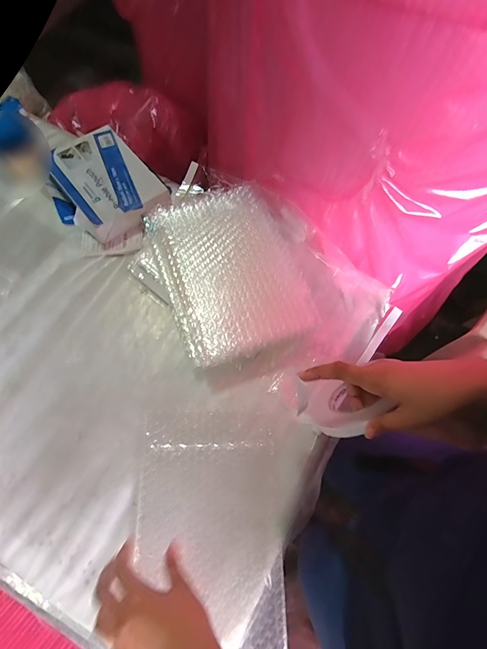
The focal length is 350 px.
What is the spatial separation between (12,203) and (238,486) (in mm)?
657

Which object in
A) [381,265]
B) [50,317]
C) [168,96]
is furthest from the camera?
[168,96]

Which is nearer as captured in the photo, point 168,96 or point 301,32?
point 301,32

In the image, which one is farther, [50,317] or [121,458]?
[50,317]

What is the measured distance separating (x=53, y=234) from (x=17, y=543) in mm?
486

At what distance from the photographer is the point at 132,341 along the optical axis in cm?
56.6

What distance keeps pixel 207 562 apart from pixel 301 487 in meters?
0.154

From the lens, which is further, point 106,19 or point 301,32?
point 106,19

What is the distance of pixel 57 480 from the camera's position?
48.7cm

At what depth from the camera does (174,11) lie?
0.888 m

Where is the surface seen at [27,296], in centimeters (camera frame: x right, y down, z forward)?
(-36.4, -4.8, 59.6)

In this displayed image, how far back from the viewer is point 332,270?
60.4cm

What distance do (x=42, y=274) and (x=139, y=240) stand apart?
17.6cm

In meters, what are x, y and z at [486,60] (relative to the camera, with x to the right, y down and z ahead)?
(0.235, -0.256, 0.342)

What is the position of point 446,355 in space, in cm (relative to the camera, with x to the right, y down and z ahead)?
(63.0, 9.5, 109.7)

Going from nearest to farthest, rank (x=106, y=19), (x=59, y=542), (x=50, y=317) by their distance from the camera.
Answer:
(x=59, y=542)
(x=50, y=317)
(x=106, y=19)

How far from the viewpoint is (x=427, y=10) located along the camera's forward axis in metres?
0.313

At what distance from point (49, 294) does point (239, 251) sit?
329 millimetres

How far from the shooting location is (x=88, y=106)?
1110 mm

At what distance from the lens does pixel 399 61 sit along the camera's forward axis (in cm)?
36.1

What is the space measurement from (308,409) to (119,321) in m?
0.334

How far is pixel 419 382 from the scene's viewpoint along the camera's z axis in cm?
32.7

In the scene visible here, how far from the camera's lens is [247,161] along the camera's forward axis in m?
0.600
